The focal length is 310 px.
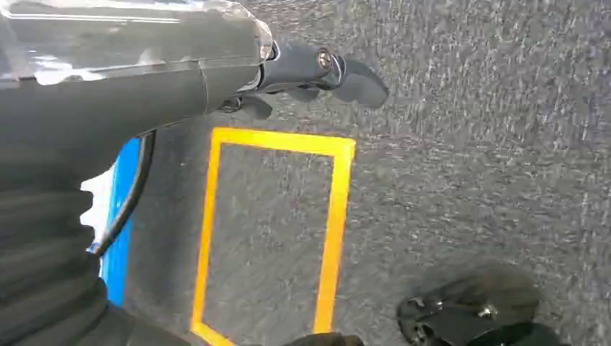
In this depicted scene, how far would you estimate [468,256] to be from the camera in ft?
0.939

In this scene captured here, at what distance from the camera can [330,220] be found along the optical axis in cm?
36.9

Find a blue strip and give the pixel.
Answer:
(118, 216)
